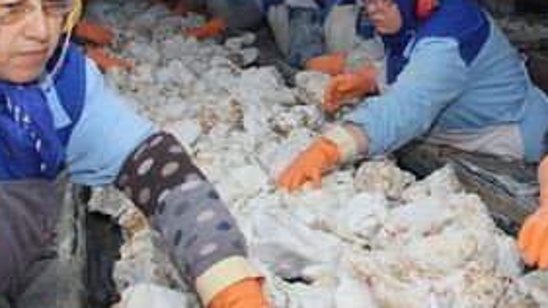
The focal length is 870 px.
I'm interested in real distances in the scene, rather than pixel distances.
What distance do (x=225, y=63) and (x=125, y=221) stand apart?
2.65 meters

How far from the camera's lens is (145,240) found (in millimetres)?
2352

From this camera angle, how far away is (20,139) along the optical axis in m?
1.71

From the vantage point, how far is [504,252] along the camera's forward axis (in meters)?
2.17

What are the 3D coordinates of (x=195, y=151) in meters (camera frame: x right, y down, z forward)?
(-0.28, -0.01, 3.21)

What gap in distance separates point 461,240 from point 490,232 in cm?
15

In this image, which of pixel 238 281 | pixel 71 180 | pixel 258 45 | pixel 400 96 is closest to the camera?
pixel 238 281

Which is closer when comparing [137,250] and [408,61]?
[137,250]

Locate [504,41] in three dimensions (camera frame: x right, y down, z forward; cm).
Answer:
(96, -47, 356)

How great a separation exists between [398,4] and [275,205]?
1.17 m

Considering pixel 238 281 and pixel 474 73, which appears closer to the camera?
pixel 238 281

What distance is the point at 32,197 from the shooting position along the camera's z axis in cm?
181

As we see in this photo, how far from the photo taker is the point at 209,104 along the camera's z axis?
12.3 feet

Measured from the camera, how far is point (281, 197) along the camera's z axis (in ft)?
8.62

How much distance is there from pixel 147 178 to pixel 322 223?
0.64 metres

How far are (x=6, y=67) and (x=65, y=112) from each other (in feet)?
0.78

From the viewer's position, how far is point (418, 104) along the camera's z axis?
310cm

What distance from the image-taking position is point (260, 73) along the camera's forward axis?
4.55 m

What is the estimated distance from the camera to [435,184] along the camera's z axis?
2724 mm

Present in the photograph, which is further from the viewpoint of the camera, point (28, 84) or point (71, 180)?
point (71, 180)

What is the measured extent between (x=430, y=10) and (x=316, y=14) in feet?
11.6

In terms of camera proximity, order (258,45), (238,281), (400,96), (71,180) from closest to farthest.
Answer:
1. (238,281)
2. (71,180)
3. (400,96)
4. (258,45)

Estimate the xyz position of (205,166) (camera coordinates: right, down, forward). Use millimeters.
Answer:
(-224, 40, 2927)
